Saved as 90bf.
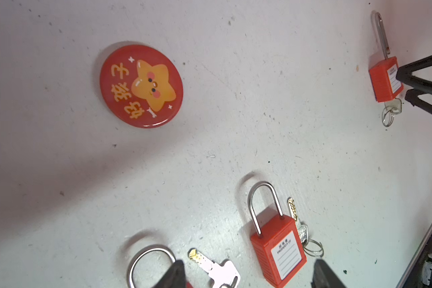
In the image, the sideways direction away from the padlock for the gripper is left.
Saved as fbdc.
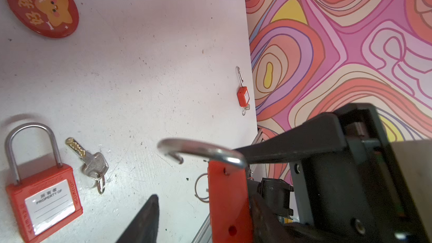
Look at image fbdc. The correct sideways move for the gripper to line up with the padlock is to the left.
